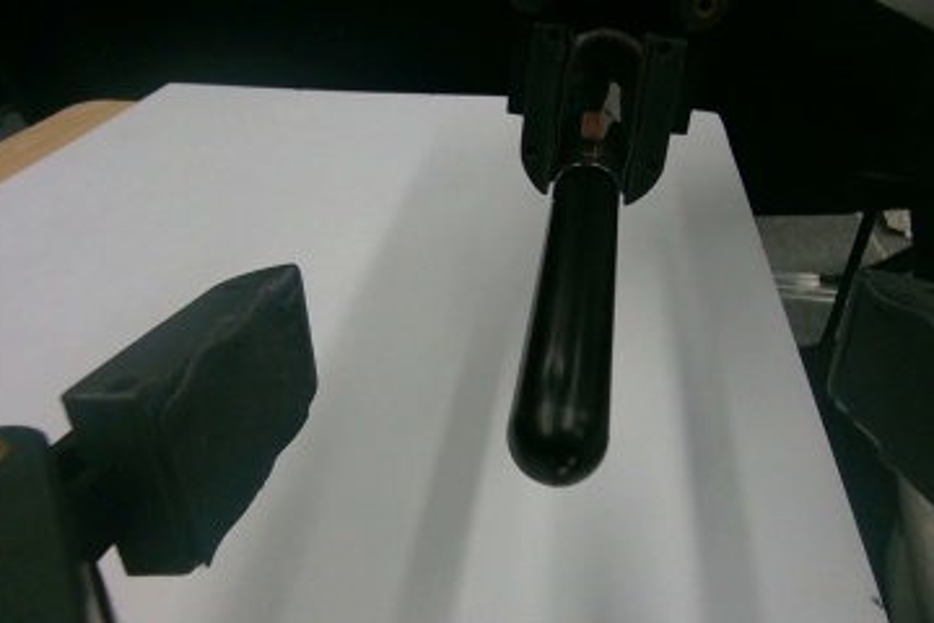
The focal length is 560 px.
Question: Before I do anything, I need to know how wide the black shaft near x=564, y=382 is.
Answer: 1.5 centimeters

